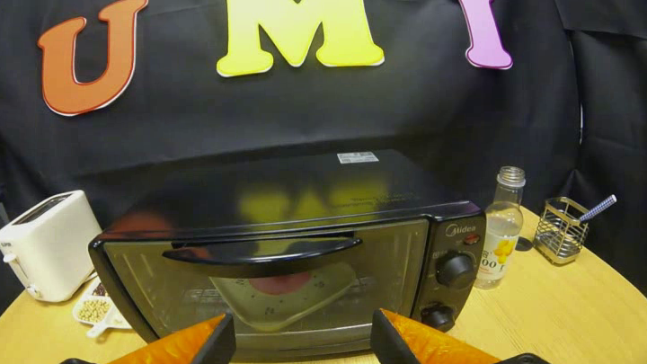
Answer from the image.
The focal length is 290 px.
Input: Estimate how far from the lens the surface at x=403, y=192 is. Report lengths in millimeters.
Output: about 223mm
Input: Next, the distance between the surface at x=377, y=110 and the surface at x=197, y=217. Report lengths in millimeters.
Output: about 433mm
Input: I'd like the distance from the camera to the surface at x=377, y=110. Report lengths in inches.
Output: about 21.1in
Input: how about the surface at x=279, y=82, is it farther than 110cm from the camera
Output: no
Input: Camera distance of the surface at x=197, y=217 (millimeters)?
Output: about 202mm
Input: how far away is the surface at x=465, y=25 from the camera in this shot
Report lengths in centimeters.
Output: about 50.7cm
